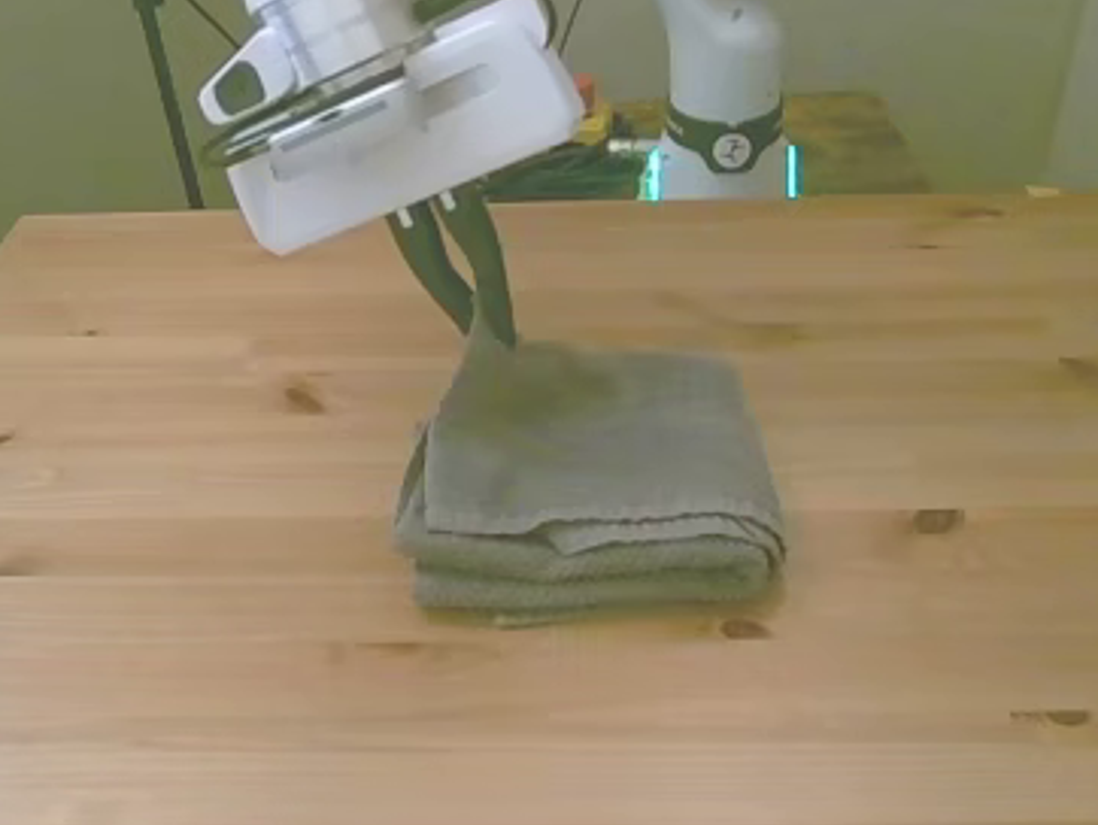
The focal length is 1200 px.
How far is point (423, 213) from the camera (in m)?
0.66
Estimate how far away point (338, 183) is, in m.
0.66
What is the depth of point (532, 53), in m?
0.61
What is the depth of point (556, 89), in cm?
61.3
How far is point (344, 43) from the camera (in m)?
0.60
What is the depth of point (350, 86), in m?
0.62
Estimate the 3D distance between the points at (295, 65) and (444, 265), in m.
0.14
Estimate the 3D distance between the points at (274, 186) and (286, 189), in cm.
0.7
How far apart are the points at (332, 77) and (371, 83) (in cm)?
2.2
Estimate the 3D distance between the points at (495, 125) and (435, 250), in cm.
8.3
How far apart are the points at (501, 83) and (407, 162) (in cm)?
6.9
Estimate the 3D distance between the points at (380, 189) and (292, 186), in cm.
5.1
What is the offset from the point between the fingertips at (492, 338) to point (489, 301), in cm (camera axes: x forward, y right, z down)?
-2.0, -0.1, -2.1
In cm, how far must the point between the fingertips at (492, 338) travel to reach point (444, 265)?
5.4
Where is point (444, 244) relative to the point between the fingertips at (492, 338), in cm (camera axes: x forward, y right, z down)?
-1.4, -2.7, -5.4
